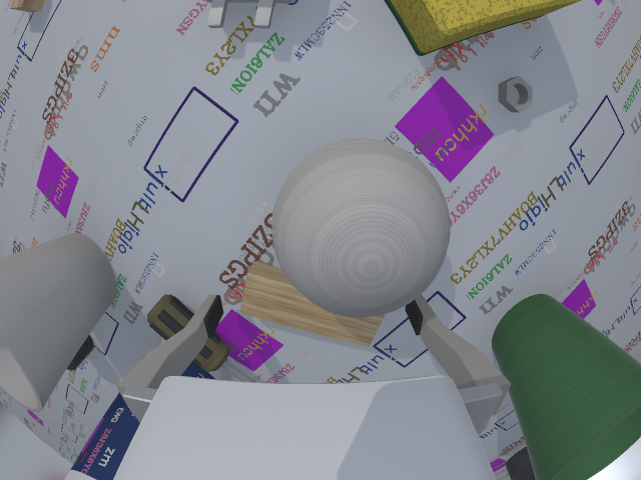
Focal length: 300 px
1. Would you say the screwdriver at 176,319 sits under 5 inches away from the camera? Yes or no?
No.
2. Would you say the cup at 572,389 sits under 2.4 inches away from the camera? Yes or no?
No.
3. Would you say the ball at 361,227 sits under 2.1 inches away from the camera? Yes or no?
No.
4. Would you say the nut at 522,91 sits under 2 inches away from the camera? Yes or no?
No.
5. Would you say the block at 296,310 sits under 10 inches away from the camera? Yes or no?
Yes.
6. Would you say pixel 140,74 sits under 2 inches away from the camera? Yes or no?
No.
